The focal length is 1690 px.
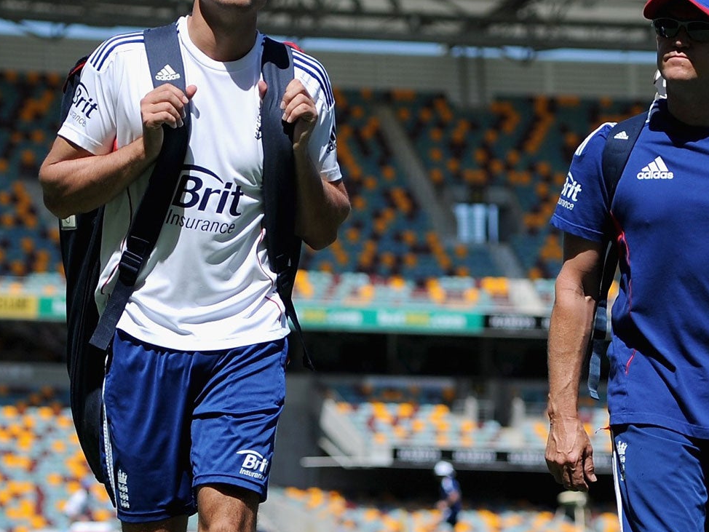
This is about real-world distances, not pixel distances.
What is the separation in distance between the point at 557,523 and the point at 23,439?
1149 centimetres

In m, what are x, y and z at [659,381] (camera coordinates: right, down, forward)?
(0.84, 0.32, 4.60)

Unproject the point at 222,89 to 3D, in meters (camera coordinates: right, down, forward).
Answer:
(-0.36, -0.49, 4.76)

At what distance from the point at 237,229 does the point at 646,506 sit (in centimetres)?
135

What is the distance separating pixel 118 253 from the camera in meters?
4.73

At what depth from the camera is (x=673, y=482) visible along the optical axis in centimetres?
446

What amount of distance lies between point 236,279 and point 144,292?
25 centimetres

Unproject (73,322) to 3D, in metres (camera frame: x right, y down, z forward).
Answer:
(-0.77, 0.16, 4.74)

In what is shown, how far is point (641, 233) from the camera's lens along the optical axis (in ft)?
15.4

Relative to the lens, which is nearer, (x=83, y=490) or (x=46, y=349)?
(x=83, y=490)

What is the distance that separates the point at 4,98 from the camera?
4172 cm

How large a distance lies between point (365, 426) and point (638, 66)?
12974 millimetres

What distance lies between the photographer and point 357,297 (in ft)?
128

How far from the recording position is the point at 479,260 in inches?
1603

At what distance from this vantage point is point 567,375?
4.72 meters

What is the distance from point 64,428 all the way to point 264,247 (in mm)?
32523

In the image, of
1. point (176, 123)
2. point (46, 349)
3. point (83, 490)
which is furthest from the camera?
point (46, 349)

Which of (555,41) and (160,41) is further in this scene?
(555,41)

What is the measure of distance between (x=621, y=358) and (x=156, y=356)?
4.23ft

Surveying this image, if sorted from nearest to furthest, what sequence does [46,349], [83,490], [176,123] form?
1. [176,123]
2. [83,490]
3. [46,349]

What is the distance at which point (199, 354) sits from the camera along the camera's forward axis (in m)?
4.57

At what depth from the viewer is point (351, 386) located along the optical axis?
39155mm
